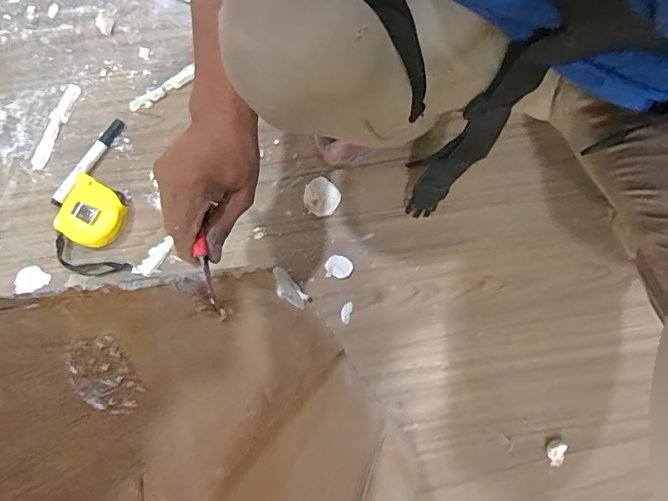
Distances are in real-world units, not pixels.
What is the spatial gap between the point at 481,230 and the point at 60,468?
21.15 inches

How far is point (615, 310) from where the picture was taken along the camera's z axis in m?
0.597

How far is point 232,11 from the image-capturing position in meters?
0.287

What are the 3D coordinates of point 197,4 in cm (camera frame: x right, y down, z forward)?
(-12.2, -22.0, 40.2)

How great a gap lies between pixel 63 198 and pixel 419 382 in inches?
19.76

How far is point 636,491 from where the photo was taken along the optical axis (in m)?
0.550

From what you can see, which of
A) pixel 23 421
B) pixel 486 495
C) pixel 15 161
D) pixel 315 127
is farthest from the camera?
pixel 15 161

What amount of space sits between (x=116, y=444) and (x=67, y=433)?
0.024 meters

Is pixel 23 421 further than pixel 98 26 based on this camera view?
No

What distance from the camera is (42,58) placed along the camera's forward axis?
0.640 meters

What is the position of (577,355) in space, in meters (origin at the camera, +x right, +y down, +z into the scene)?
(0.289, 0.122, 0.588)

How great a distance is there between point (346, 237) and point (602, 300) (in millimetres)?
321

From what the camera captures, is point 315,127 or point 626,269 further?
point 626,269

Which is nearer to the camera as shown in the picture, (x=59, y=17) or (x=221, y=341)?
(x=221, y=341)

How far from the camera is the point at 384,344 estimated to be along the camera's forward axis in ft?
1.922

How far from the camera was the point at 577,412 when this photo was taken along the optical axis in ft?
1.890

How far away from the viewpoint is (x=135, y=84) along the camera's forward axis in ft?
2.100

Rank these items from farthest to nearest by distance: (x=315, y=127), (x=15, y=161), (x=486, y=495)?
(x=15, y=161) > (x=486, y=495) > (x=315, y=127)

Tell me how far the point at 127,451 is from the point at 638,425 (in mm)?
558

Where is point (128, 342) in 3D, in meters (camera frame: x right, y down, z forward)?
(-0.115, 0.051, 0.264)

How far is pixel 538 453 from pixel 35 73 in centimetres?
81.3

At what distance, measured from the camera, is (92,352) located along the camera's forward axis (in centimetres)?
23.7

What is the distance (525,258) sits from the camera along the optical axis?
0.609m
